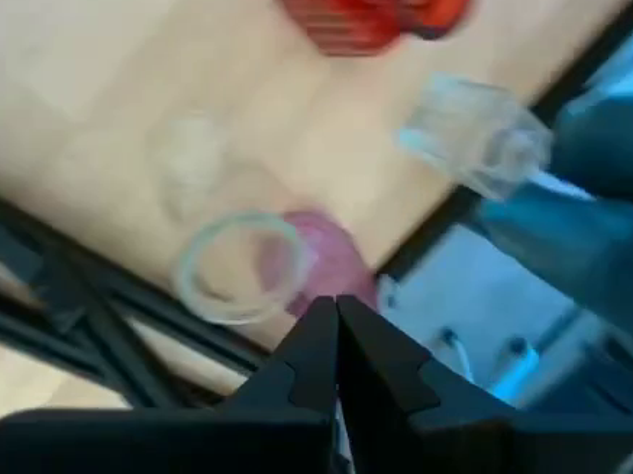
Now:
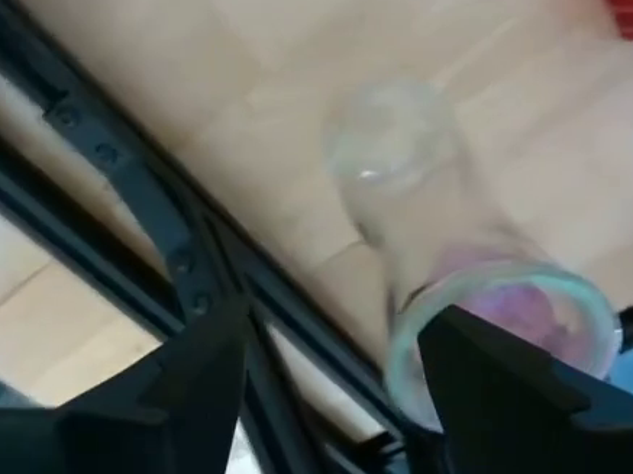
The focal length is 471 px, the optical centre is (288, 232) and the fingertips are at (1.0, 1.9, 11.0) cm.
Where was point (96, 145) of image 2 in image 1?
out of view
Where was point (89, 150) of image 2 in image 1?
out of view
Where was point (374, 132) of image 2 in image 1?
[182, 153]
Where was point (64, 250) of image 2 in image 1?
out of view
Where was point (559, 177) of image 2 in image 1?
[321, 156]
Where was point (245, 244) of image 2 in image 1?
[96, 261]
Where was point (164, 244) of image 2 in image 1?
[24, 273]
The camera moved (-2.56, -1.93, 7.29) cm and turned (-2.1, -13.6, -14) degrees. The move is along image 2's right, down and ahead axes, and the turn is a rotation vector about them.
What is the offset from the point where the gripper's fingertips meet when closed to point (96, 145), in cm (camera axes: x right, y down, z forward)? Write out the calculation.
Match in image 1: out of view, so can't triangulate
Estimated depth ~ 19.5 cm
Right of the camera = (x - centre x) * depth / focal length = (96 - 288) * 19.5 / 471 = -7.9 cm
Down from the camera = (y - centre y) * depth / focal length = (145 - 232) * 19.5 / 471 = -3.6 cm
Offset = (right, down, depth) - fingertips = (-7.9, -3.6, 19.5) - (1.0, 1.9, 11.0) = (-8.9, -5.5, 8.5) cm
Would closing now pinch that exact spot? no
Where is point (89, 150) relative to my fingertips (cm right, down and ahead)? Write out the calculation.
Match in image 1: out of view, so can't triangulate
Estimated depth ~ 19.6 cm
Right of the camera = (x - centre x) * depth / focal length = (89 - 288) * 19.6 / 471 = -8.3 cm
Down from the camera = (y - centre y) * depth / focal length = (150 - 232) * 19.6 / 471 = -3.4 cm
Offset = (right, down, depth) - fingertips = (-8.3, -3.4, 19.6) - (1.0, 1.9, 11.0) = (-9.3, -5.3, 8.6) cm
Would closing now pinch that exact spot? no
